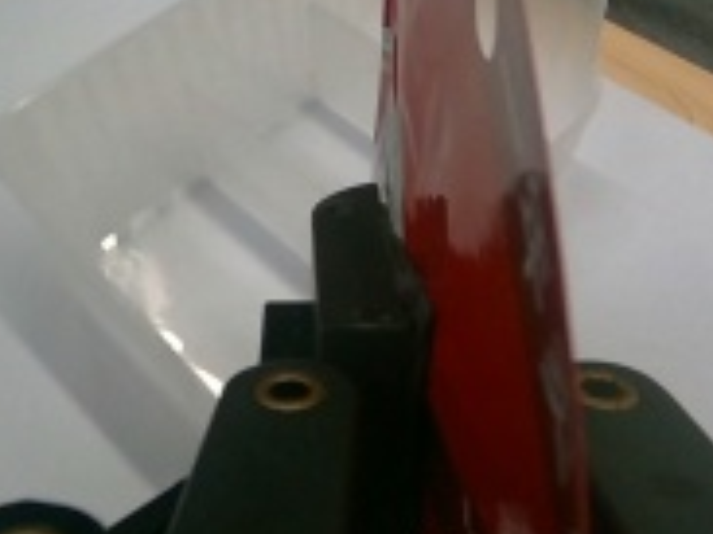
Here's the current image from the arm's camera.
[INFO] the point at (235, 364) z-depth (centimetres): 35.5
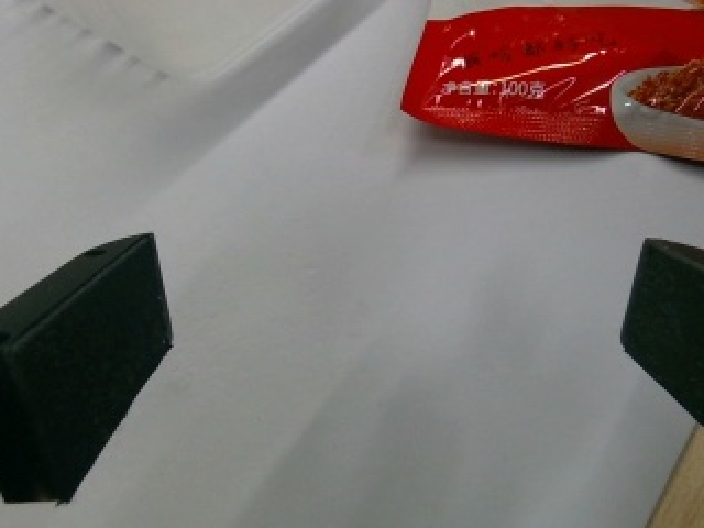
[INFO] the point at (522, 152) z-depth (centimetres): 18.6
